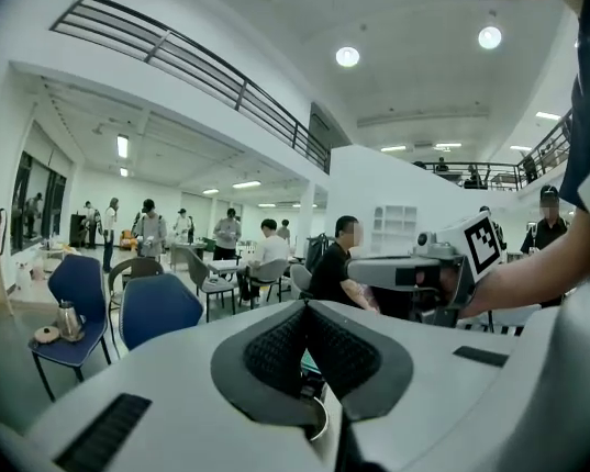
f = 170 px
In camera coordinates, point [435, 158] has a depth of seven hundred six centimetres.
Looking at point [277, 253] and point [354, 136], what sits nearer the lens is point [277, 253].
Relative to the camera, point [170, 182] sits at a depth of five hundred seventy-one centimetres.
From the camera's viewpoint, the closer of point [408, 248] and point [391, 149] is point [408, 248].
